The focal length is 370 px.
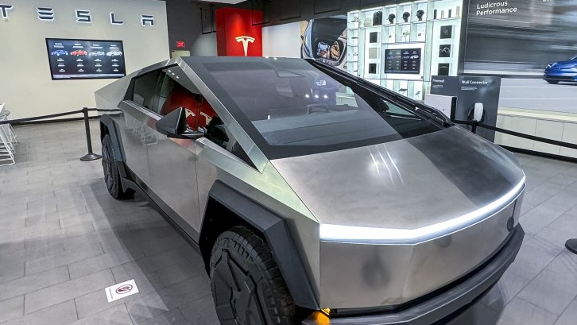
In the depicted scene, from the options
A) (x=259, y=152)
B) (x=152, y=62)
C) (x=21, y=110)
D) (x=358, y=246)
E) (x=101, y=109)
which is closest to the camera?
(x=358, y=246)

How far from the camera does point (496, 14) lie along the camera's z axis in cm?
553

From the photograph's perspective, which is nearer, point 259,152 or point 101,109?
point 259,152

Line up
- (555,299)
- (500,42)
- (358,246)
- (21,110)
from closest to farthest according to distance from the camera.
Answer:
(358,246) → (555,299) → (500,42) → (21,110)

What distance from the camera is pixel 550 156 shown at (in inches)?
202

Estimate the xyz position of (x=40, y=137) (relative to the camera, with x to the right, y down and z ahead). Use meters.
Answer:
(-4.80, -0.49, 7.37)

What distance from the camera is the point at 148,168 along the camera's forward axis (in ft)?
8.01

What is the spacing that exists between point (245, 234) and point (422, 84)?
20.7 ft

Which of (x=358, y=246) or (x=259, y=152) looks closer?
(x=358, y=246)

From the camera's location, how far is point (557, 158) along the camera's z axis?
5.08 m

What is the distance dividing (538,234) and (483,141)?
149 cm

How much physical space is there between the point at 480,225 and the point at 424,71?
20.1ft

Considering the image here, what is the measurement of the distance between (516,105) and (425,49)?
6.21 ft

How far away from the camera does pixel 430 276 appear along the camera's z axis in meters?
1.14

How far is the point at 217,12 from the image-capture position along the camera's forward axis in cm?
1027

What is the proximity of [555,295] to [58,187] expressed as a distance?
179 inches

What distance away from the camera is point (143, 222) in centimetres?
309

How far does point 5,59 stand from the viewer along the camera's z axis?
8486 mm

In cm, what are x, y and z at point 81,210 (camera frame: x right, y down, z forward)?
(-188, 43, 344)

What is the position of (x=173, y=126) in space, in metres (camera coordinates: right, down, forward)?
(-0.50, -0.15, 1.62)

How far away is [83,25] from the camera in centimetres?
924

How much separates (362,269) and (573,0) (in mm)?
5685

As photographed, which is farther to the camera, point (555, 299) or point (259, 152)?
point (555, 299)
